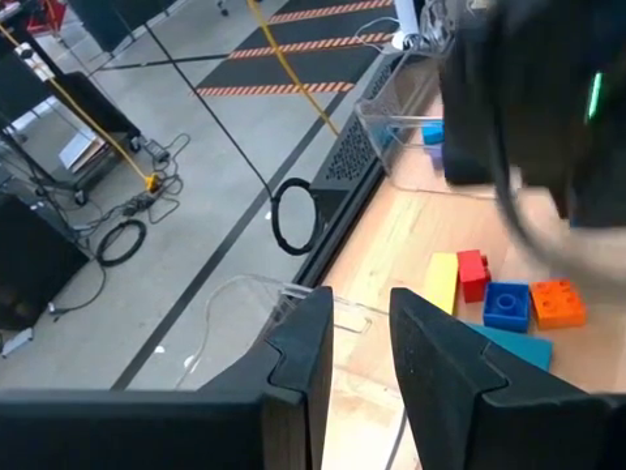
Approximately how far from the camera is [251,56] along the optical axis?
10.728ft

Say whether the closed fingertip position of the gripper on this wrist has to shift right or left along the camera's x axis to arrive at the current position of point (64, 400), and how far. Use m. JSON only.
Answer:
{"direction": "left", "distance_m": 0.034}

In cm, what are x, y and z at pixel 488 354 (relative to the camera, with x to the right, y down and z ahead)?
(2.9, 2.0, 6.8)

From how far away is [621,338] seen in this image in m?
0.29

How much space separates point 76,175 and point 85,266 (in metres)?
0.87

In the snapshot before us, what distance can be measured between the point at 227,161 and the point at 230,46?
1.73 meters

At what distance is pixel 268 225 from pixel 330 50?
150.7 cm

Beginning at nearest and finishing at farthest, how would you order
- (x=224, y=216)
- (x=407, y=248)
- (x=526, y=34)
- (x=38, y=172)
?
(x=526, y=34) → (x=407, y=248) → (x=224, y=216) → (x=38, y=172)

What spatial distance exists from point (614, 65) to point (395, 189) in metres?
0.34

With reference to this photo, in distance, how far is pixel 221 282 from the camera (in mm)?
1737

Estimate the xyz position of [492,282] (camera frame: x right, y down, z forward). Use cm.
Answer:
(14.6, 3.9, 33.8)

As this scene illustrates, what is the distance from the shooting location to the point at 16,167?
2.81 metres

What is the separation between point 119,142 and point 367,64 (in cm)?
168.7

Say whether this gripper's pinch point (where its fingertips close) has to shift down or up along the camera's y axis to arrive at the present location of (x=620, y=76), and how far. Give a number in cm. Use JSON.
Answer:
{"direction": "up", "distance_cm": 7.9}

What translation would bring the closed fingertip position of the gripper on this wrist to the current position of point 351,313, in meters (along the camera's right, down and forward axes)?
(0.023, 0.053, 0.284)

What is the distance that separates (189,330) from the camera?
161.9cm

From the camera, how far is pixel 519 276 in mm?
355

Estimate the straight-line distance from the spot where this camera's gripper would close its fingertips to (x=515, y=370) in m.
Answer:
0.05

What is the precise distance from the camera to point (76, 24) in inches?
190.20

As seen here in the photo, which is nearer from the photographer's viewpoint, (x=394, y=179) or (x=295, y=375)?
(x=295, y=375)

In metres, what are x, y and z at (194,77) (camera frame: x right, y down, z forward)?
(-0.944, -1.260, 3.413)

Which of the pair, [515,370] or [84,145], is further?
[84,145]

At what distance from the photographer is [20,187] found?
2155 millimetres

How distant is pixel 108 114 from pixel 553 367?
3.00 meters

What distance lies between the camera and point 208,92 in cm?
313.7

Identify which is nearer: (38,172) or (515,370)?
(515,370)

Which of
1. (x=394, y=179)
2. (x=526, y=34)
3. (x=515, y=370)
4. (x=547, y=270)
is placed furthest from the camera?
(x=394, y=179)
